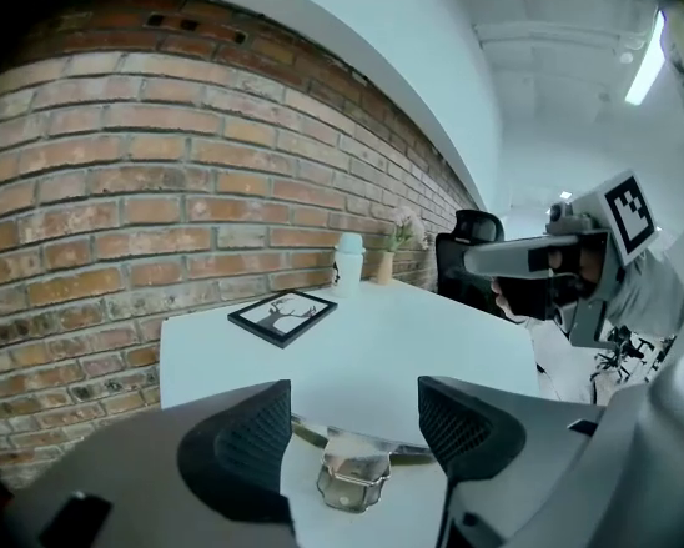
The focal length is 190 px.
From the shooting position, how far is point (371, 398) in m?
0.210

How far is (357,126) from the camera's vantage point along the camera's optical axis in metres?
0.507

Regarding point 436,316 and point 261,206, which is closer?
point 261,206

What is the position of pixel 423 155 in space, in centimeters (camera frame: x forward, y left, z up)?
(79.3, -38.4, 58.3)

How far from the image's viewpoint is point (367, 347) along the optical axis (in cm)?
31.7

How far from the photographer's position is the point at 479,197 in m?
1.339

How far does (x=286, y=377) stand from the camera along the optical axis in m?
0.232

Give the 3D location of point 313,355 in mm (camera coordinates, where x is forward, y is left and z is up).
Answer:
(284, 46, -129)

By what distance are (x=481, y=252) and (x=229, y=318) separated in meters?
0.414

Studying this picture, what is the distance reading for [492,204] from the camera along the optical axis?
1888 mm

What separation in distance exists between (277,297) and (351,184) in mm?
399

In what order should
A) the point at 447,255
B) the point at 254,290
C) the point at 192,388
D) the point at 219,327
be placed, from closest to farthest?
the point at 192,388 → the point at 219,327 → the point at 254,290 → the point at 447,255

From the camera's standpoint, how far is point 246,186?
1.209ft

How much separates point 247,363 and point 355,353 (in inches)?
6.69

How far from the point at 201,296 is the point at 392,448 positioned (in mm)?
432

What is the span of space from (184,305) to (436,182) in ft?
3.969

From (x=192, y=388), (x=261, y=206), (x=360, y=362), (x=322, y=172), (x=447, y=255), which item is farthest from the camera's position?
(x=447, y=255)

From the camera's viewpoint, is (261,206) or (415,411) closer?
(415,411)

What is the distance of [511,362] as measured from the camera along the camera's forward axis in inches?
10.97

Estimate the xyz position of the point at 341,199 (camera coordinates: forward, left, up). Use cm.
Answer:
(55.2, 0.3, 22.5)

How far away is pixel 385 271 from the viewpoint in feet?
2.271

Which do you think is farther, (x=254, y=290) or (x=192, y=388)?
(x=254, y=290)

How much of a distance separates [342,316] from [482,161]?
157.7cm
